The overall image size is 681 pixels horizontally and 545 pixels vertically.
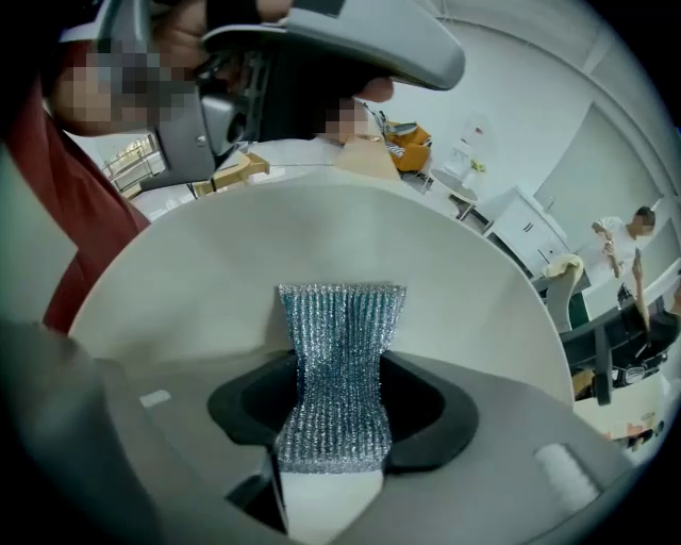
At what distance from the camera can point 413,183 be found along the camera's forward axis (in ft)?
6.940

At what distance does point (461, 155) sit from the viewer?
5.055 feet

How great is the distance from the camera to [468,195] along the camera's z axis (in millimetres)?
1285

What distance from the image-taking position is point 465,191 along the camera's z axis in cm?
132.5

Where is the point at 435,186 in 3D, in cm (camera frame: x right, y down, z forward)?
(134.5, -121.5, 193.0)

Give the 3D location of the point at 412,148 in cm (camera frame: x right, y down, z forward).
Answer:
(97.1, -168.8, 176.2)

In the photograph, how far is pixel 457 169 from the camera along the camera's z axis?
1.679 m

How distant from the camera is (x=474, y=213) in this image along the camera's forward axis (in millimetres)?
2045

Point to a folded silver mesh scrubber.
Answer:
[337,342]

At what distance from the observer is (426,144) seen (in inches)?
75.09

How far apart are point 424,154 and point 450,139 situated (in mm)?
461

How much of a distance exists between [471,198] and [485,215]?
1.136m

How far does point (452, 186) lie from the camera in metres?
1.296
